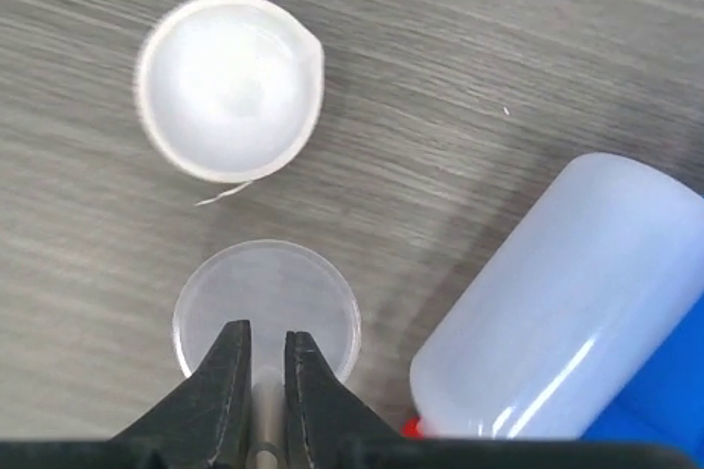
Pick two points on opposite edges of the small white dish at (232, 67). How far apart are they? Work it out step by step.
Physical span ≈ 6.6 cm
Edges: (134, 88), (322, 88)
Span in the image = 322 − 134 = 188 px
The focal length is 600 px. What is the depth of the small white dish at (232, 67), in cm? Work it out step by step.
Depth = focal length × physical span ÷ span in the image = 600 × 6.6 ÷ 188 = 21.1 cm
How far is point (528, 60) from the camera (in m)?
0.226
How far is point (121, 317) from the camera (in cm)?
24.4
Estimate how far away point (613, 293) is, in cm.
18.4
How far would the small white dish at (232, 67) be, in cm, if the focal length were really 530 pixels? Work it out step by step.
Depth = focal length × physical span ÷ span in the image = 530 × 6.6 ÷ 188 = 18.6 cm
